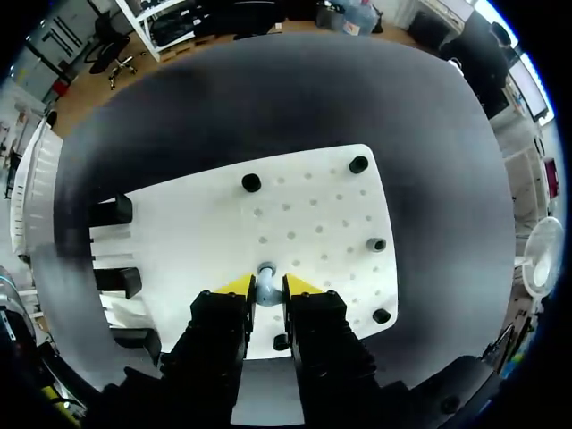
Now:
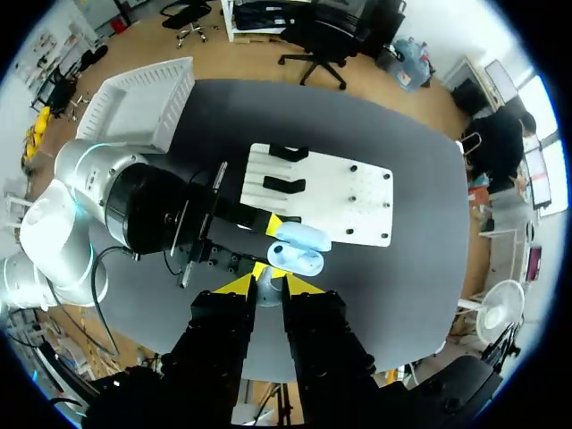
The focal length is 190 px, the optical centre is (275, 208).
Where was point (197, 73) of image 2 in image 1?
hidden
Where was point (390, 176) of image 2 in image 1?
[367, 159]
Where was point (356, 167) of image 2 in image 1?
[254, 178]
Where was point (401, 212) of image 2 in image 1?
[415, 233]
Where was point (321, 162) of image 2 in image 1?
[174, 200]
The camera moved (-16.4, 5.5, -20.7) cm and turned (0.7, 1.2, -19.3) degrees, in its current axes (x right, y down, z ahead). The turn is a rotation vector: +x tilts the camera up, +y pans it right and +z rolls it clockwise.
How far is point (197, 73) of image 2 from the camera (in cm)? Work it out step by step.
Same point in image 1: hidden, so can't triangulate
Estimated depth ≈ 123.5 cm
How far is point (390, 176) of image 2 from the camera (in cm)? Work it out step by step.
Same point in image 1: (367, 159)
Lens distortion: too large to triangulate
Estimated depth ≈ 33.7 cm
